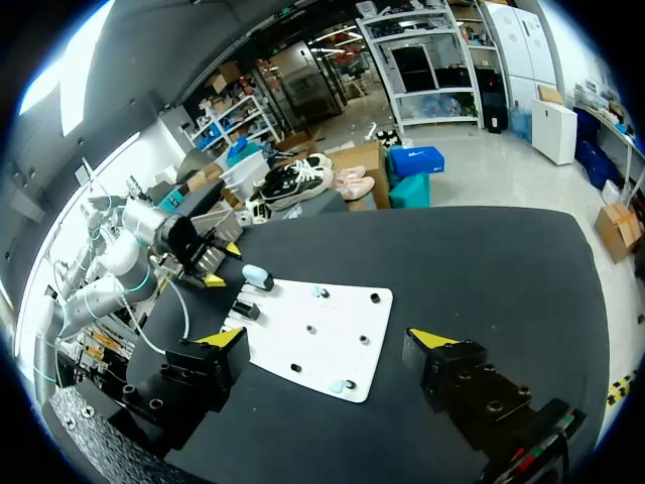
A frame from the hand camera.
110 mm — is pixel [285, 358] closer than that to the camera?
No.
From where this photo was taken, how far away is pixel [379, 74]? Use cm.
Around 223.3 cm.
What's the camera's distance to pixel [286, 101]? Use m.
Around 3.005 m.
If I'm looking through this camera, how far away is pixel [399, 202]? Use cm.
Around 113.9 cm.
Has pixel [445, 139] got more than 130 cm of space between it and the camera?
Yes.
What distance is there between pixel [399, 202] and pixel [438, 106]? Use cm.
Around 221.1 cm.
